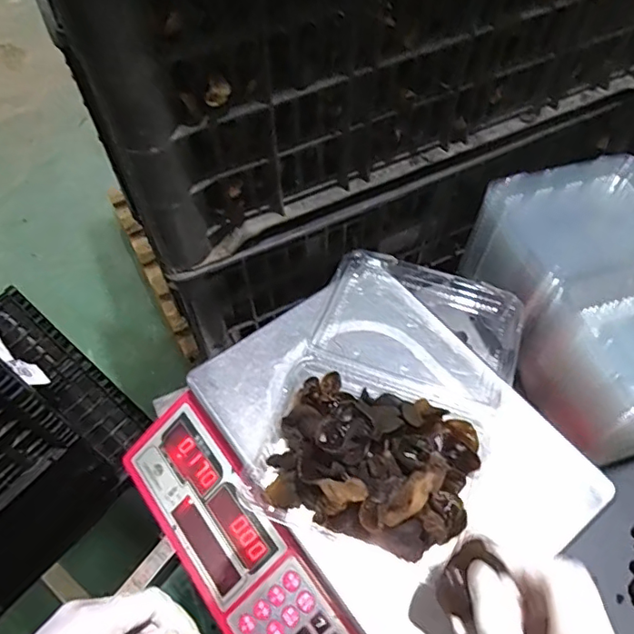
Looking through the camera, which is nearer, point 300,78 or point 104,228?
point 300,78

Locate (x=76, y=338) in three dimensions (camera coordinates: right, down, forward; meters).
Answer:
(-0.671, 0.060, 1.485)

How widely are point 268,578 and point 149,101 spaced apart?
0.359 metres

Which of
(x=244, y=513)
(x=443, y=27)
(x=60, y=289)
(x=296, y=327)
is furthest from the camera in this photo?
(x=60, y=289)

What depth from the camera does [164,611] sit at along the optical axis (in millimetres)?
350

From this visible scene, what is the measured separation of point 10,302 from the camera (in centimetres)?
85.1

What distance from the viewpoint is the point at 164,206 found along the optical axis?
373mm

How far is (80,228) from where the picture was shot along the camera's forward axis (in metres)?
1.714

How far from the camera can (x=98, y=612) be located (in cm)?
32.6

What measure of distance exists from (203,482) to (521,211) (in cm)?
41.1

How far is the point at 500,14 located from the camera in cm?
38.9

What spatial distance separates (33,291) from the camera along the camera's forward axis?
1.558 metres

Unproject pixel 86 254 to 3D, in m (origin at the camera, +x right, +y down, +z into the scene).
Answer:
(-0.716, -0.193, 1.655)

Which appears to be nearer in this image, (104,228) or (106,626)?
(106,626)

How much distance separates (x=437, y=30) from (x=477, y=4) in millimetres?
31

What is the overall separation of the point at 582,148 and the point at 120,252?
135.7 cm

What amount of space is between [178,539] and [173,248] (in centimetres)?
25.2

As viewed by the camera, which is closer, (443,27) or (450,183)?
(443,27)

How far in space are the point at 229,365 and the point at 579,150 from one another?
446 mm

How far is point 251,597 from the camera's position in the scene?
42.6 cm

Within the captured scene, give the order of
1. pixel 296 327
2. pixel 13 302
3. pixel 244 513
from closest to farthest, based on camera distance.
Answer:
pixel 244 513, pixel 296 327, pixel 13 302

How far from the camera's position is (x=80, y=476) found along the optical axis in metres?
0.592

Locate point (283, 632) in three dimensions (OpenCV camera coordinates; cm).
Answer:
(-2.6, 24.3, 41.0)
